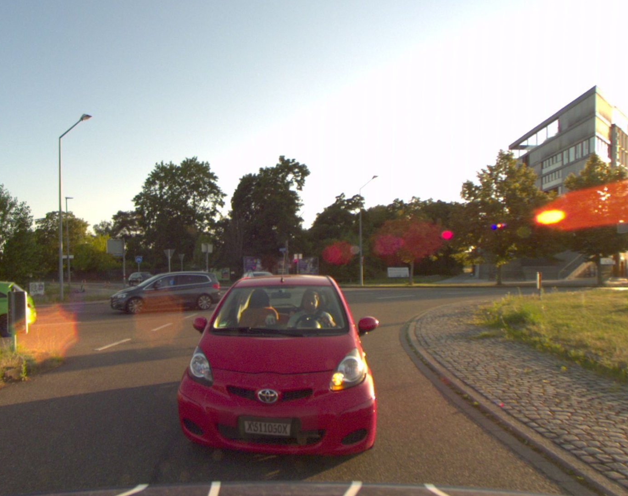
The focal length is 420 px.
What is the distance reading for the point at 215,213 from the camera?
7050 cm

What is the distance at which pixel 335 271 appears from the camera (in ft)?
188

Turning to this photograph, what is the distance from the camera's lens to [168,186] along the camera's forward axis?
223 feet

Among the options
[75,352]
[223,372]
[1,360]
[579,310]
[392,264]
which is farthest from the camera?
[392,264]

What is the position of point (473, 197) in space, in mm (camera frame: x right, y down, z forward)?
(15357, -4906, 48013)

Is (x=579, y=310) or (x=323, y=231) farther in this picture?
(x=323, y=231)

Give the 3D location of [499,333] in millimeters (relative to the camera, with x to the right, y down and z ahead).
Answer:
(3889, 1911, 10291)

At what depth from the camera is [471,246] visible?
46.6m

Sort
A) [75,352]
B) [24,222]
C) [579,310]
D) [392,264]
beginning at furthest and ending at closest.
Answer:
[392,264], [24,222], [579,310], [75,352]

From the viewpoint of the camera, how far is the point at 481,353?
8036mm

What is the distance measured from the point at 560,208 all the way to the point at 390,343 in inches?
1744

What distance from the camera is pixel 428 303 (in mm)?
19388

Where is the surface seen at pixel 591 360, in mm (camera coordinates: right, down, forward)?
(3898, 1683, 7155)

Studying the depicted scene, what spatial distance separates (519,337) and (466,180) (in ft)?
138

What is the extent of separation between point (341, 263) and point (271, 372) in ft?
186

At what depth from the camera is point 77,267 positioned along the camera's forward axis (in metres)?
68.5

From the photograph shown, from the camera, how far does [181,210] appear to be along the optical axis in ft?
200

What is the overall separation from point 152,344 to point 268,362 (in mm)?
6639

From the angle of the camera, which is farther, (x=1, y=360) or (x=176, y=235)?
(x=176, y=235)

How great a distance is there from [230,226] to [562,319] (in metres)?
47.0

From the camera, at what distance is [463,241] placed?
49.9 m

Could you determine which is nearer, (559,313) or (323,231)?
(559,313)

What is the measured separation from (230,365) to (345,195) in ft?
258
